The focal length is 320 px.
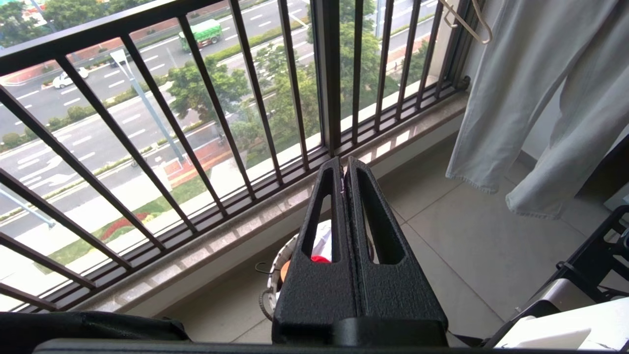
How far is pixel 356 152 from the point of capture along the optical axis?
1443 mm

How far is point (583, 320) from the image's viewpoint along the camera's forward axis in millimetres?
325

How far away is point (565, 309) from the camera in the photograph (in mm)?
471

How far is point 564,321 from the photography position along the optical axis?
0.35m

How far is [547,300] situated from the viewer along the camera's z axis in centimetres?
47.4

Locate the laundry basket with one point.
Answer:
(275, 275)

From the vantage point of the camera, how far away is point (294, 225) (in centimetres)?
151.7

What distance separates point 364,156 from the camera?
1433 millimetres

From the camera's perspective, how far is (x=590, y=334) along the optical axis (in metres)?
0.30
